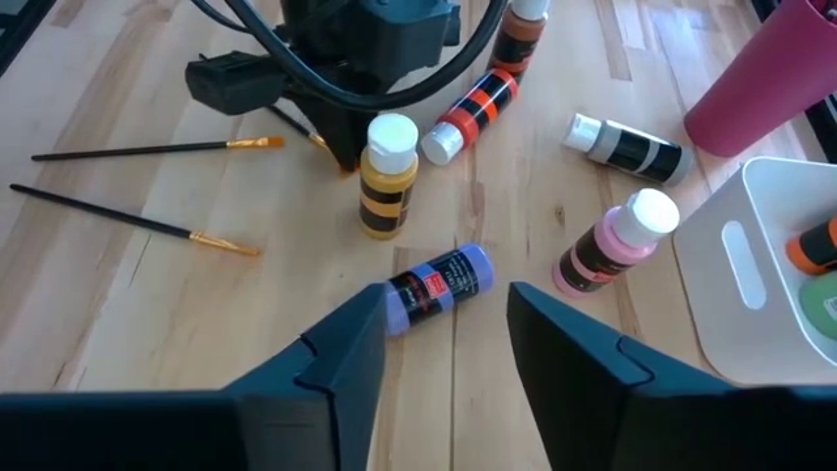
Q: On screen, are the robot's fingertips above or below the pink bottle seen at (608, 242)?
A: The robot's fingertips appear below the pink bottle seen at (608, 242) in the picture.
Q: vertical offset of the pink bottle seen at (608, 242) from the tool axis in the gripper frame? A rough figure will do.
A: It's 4 centimeters down.
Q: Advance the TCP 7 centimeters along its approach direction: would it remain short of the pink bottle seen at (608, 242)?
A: Yes
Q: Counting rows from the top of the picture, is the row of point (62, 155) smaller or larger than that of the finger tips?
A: The row number is smaller for point (62, 155).
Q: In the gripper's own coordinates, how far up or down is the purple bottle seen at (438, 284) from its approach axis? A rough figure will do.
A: Move the gripper 7 centimeters down.
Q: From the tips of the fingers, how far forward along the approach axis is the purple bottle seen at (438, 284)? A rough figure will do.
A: 14 centimeters or so.
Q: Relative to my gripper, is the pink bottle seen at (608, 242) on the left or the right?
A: The answer is right.
